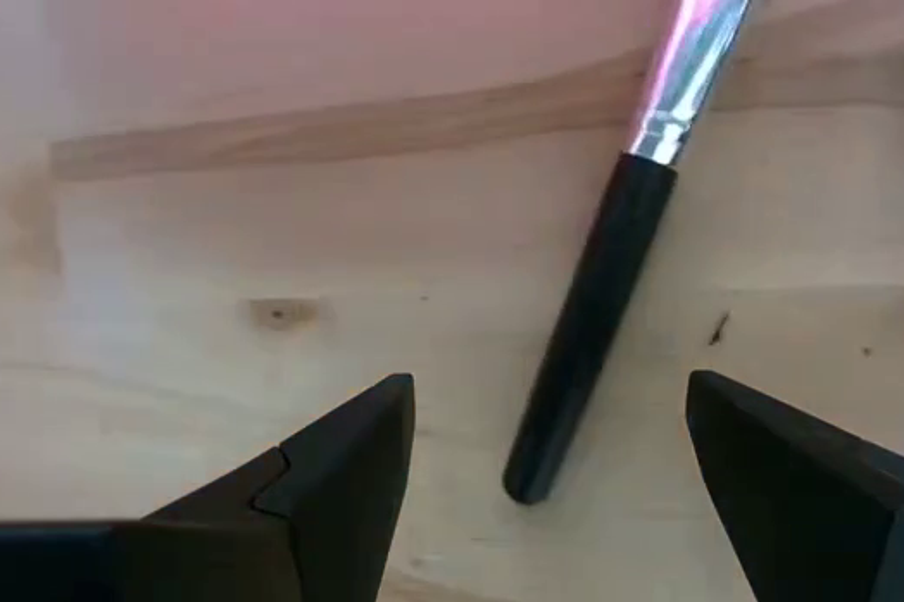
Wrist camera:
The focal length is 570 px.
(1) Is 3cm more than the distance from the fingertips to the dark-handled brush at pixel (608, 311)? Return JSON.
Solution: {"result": true}
